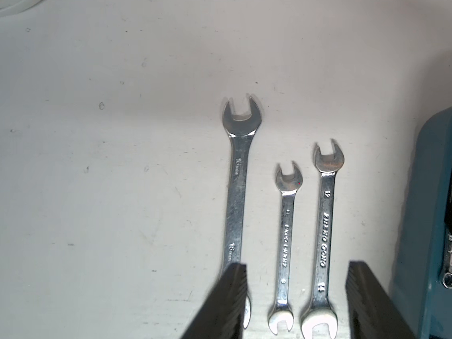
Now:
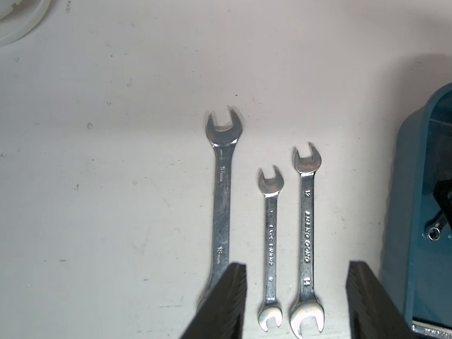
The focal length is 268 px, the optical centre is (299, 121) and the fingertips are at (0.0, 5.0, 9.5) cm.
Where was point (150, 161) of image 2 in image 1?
[163, 147]
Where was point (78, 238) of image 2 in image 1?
[86, 223]
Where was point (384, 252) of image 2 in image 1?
[396, 264]
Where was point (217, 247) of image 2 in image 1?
[229, 243]
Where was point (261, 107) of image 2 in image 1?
[282, 98]
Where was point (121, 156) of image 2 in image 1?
[133, 140]
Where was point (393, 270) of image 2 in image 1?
[406, 286]
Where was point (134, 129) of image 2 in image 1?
[147, 112]
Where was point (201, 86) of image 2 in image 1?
[219, 71]
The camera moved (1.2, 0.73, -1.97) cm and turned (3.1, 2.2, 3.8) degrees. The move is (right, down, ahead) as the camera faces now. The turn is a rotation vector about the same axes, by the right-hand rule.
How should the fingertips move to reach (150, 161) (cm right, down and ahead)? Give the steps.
In image 1: (163, 147)
Lens distortion: small, but non-square pixels can throw off triangulation
Estimated depth ≈ 23.5 cm
Right of the camera ≈ -13.1 cm
Down from the camera ≈ 3.3 cm
Offset = (right, down, depth) − fingertips = (-13.1, 3.3, 23.5) − (0.0, 5.0, 9.5) = (-13.1, -1.7, 14.0) cm
If I closed now, would that point be between the fingertips? no
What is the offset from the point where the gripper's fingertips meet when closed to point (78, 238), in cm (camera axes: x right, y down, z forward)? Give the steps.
In image 1: (86, 223)
Lens distortion: small
Corrected for the turn = (86, 223) rotated by (-3.1, -2.2, -3.8) degrees = (71, 259)
Parallax in y = 259 − 238 = 21 px
Pixels from centre = 259 − 121 = 138 px
Depth = (focal length × move down − pixels from centre × move ahead) ÷ parallax = (268 × 0.73 − 138 × (-1.97)) ÷ 21 = (195.64 − (-271.86)) ÷ 21 = 467.5 ÷ 21 = 22.3 cm
Right of the camera ≈ -18.4 cm
Down from the camera ≈ 9.2 cm
Offset = (right, down, depth) − fingertips = (-18.4, 9.2, 22.3) − (0.0, 5.0, 9.5) = (-18.4, 4.2, 12.8) cm
If I closed now, would that point be between the fingertips? no
